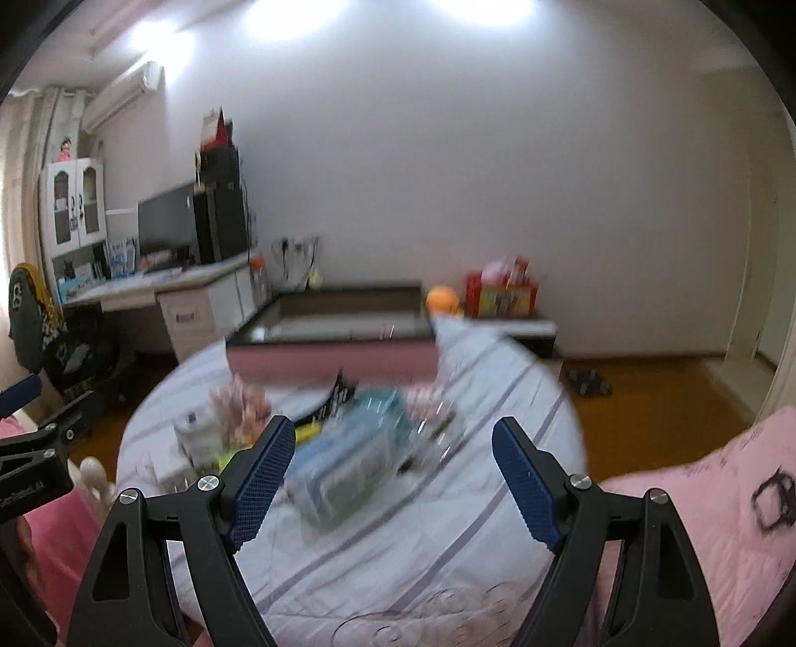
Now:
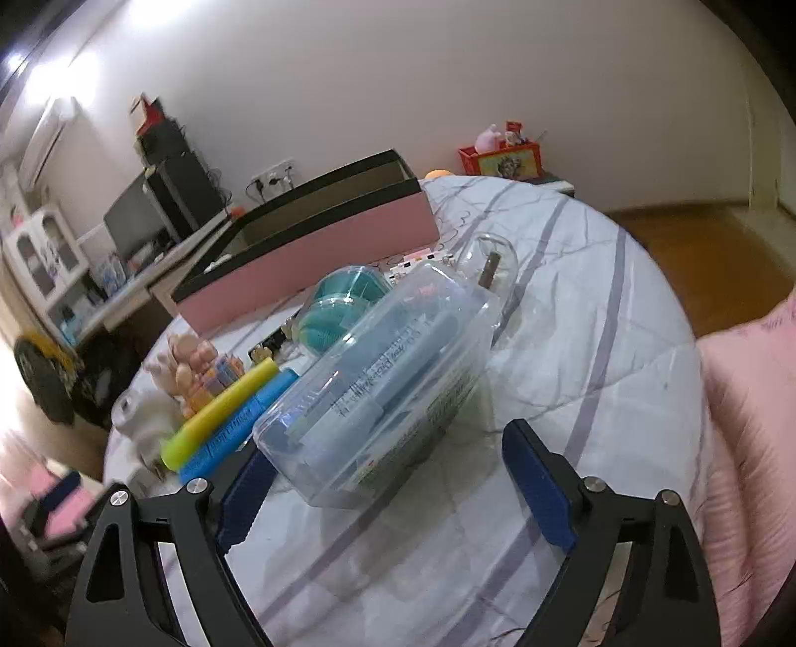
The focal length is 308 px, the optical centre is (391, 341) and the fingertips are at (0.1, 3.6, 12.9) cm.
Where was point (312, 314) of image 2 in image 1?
[363, 412]
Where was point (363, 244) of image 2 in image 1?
[386, 366]
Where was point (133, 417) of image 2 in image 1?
[200, 429]
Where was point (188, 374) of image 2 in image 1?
[253, 416]
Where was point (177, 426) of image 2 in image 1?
[227, 445]
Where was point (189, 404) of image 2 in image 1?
[249, 437]
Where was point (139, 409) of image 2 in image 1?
[207, 426]
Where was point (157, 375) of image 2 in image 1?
[216, 403]
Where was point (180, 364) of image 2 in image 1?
[247, 406]
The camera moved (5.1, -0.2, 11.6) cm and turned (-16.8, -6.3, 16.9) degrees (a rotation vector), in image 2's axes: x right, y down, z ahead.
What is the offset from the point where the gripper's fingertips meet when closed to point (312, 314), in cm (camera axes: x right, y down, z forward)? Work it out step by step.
In image 1: (363, 412)
Lens distortion: small
Corrected for the turn = (363, 412) rotated by (16.8, 6.3, -16.9) degrees = (405, 322)
Shift in x = 405 - 312 = 93 px
Pixels from centre = 405 - 391 = 14 px
Depth = (focal length × move right - pixels from centre × move ahead) / shift = (308 × 5.1 - 14 × 11.6) / 93 = (1570.8 - 162.4) / 93 = 1408.4 / 93 = 15.1 cm
Right of the camera = (x - centre x) × depth / focal length = (312 - 391) × 15.1 / 308 = -3.9 cm
Down from the camera = (y - centre y) × depth / focal length = (314 - 341) × 15.1 / 308 = -1.3 cm
From the fingertips = (right, down, depth) - fingertips = (-3.9, -1.3, 15.1) - (0.1, 3.6, 12.9) = (-4.0, -4.9, 2.2) cm
Between the fingers? no
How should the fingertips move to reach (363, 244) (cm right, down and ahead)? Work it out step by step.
In image 1: (386, 366)
Lens distortion: small
Corrected for the turn = (386, 366) rotated by (16.8, 6.3, -16.9) degrees = (414, 271)
Shift in x = 414 - 363 = 51 px
Pixels from centre = 414 - 391 = 23 px
Depth = (focal length × move right - pixels from centre × move ahead) / shift = (308 × 5.1 - 23 × 11.6) / 51 = (1570.8 - 266.8) / 51 = 1304 / 51 = 25.6 cm
Right of the camera ≈ -2.4 cm
Down from the camera ≈ -8.3 cm
From the fingertips = (right, down, depth) - fingertips = (-2.4, -8.3, 25.6) - (0.1, 3.6, 12.9) = (-2.5, -11.9, 12.7) cm
Between the fingers? no
